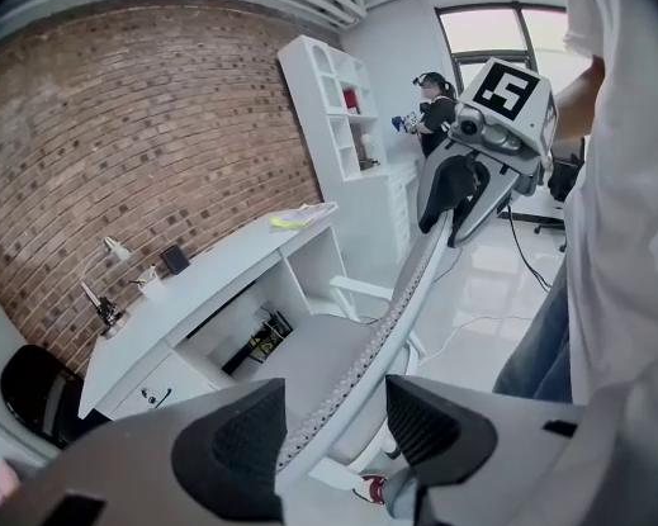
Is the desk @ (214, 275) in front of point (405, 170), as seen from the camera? Yep.
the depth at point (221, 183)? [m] ~1.026 m.
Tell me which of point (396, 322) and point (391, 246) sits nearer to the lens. Point (396, 322).
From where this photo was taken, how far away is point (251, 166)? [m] ~1.165 m.
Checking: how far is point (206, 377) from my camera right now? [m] ~0.540 m.
